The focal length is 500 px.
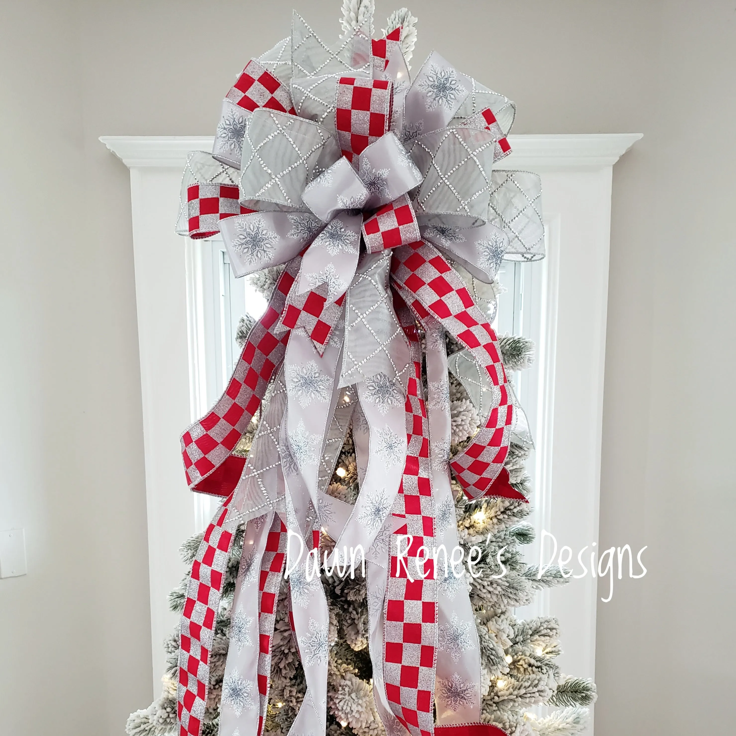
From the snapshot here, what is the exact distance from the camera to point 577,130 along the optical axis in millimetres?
1175

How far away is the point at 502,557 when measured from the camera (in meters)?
0.65

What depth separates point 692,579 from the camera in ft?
3.85

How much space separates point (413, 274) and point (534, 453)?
35.5 inches

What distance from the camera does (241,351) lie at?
0.56 meters

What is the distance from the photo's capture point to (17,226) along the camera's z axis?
1070 mm

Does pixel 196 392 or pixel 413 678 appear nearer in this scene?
pixel 413 678

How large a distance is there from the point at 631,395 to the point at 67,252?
140 cm

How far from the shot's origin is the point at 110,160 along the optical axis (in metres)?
1.18

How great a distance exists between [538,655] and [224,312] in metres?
0.99

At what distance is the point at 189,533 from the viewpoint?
1.24 m

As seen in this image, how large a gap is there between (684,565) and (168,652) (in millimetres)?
1153

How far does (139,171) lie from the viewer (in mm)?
1148

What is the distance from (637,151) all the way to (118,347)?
1.33 meters

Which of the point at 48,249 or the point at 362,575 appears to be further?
the point at 48,249

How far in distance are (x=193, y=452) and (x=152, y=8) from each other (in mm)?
1125

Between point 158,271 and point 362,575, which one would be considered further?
point 158,271

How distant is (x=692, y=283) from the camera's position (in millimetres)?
1144

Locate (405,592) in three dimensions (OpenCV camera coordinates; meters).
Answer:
(0.04, 0.23, 0.50)

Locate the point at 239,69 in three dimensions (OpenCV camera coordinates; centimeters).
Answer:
(-30, -70, 116)

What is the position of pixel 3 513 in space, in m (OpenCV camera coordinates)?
(-0.79, 0.31, 1.07)
